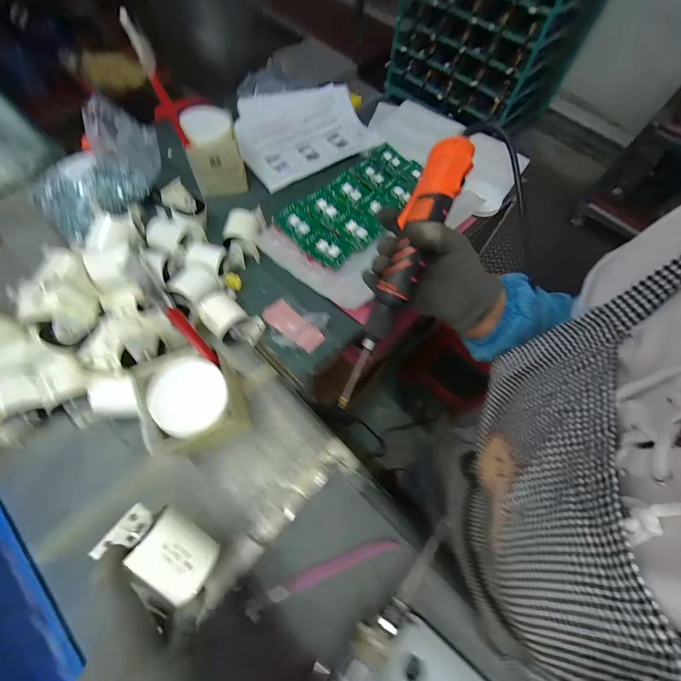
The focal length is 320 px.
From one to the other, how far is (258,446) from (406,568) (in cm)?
25.6

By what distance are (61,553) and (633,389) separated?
24.86 inches

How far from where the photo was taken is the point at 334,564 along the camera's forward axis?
412 mm

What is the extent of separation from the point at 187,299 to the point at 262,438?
0.254 m

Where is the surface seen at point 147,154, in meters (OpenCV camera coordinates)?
(-0.414, -0.400, 0.680)

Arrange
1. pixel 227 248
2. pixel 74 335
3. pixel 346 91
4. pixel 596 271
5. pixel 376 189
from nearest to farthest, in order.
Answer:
pixel 596 271 < pixel 74 335 < pixel 227 248 < pixel 376 189 < pixel 346 91

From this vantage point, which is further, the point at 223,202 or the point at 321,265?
the point at 223,202

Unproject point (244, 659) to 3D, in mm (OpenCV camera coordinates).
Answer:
(-116, 387, 384)

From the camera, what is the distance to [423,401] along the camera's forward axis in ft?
4.211

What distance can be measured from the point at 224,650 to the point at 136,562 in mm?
244

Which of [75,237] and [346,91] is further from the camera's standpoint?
[346,91]

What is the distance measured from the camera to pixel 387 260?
34.5cm

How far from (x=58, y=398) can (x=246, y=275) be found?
0.342 metres

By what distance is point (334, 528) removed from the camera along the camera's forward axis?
1.416 ft

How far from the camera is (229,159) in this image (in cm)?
65.7

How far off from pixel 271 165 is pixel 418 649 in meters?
0.927

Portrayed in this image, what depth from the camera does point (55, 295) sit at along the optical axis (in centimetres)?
47.9

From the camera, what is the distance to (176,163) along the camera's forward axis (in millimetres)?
792

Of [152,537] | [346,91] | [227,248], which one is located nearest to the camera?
[152,537]

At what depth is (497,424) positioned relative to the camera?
11.77 inches

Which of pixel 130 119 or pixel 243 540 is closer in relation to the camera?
pixel 243 540

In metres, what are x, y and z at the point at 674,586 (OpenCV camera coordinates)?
(0.140, 0.103, 0.133)

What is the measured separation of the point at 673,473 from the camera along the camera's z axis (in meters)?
0.150
